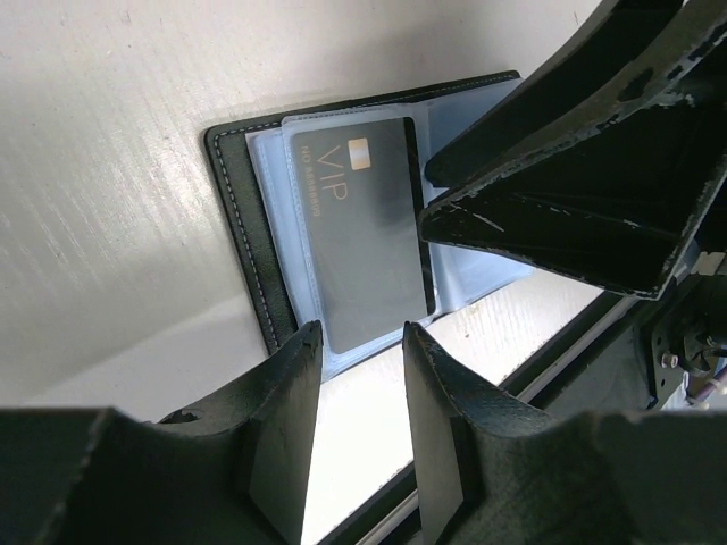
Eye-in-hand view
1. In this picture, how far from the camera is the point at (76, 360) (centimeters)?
The point at (76, 360) sits about 13.1 centimeters away.
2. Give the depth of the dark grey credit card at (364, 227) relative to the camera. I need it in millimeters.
Estimated at 175 millimeters.
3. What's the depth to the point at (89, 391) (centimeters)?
Roughly 13.4 centimeters.
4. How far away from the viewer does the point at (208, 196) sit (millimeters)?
Close to 146 millimeters.
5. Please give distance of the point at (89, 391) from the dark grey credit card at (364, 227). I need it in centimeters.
It comes to 10.8 centimeters.
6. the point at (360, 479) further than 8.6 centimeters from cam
yes
